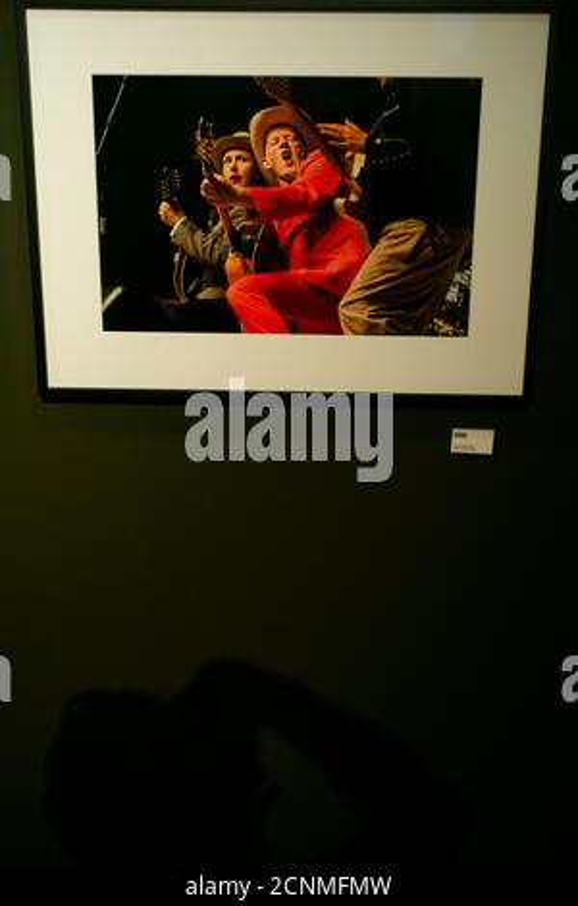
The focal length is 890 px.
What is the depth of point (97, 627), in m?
1.56
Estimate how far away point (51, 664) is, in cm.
157.2
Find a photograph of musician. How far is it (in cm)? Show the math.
Pixel: (403, 220)
Edges: (401, 334), (407, 83)
Span in the image = √((407 - 401)² + (334 - 83)²) = 251 px
Actual span ≈ 39.0 cm
Depth = focal length × actual span / span in the image = 890 × 39.0 / 251 = 138.3 cm
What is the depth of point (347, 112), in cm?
135.4
